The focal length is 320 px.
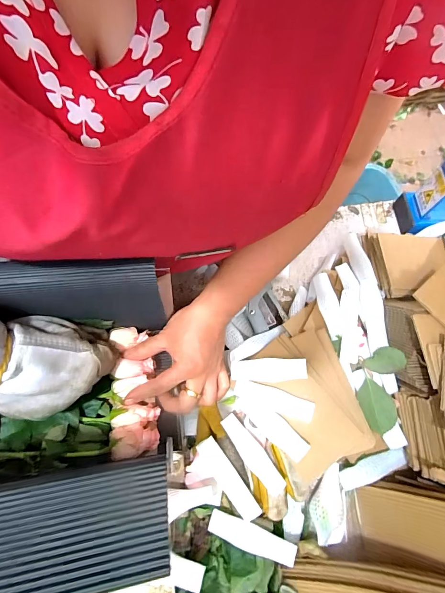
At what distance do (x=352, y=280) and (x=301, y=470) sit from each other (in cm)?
24.0

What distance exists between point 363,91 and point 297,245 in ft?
0.544

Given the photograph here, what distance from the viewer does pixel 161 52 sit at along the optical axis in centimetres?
14.0

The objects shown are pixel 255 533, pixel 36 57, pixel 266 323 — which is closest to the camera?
pixel 36 57

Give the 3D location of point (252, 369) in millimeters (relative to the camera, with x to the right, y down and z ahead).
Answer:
(36, 87, 377)

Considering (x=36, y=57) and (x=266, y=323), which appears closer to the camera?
(x=36, y=57)

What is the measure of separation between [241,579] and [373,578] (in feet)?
0.409

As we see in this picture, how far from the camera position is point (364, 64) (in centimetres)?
16.6

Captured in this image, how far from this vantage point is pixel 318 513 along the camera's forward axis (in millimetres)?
339

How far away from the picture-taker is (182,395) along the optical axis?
1.130 feet

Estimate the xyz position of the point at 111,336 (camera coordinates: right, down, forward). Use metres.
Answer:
(-0.125, 0.045, 0.359)

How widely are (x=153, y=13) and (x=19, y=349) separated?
24.2 cm

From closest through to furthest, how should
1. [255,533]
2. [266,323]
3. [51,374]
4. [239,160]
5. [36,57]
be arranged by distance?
[36,57] → [239,160] → [51,374] → [255,533] → [266,323]

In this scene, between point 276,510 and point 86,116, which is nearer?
point 86,116

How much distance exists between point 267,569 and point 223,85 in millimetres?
412

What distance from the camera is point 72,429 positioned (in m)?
0.330

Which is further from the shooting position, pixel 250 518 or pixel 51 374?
pixel 250 518

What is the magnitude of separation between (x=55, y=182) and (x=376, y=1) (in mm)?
172

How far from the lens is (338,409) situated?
0.350 metres

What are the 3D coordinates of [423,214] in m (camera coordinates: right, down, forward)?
(0.304, -0.125, 0.480)

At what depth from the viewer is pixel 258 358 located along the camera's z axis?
0.379 m

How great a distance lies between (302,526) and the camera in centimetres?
34.8

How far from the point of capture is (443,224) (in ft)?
1.565
